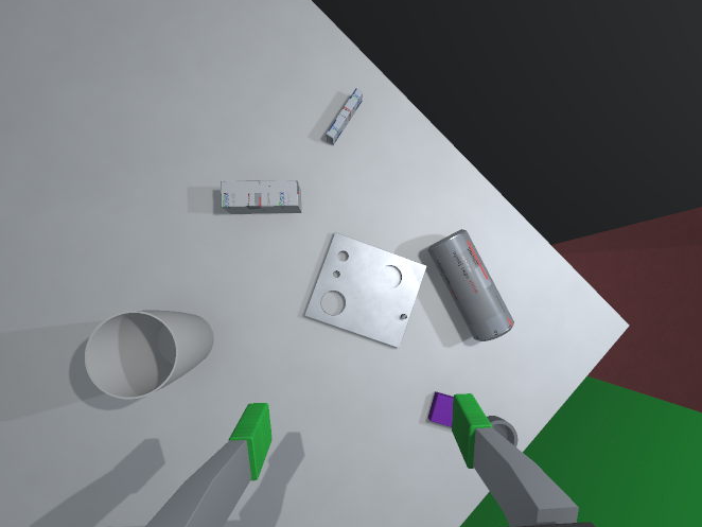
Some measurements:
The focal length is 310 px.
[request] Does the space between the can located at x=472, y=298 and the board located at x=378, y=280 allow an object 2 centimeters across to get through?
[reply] No
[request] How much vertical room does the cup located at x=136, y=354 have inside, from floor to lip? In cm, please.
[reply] 9
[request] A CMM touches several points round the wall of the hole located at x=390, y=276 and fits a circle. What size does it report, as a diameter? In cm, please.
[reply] 3
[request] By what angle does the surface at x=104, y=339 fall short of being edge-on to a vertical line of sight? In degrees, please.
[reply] 1
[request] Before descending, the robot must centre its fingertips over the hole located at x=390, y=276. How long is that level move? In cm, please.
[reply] 10
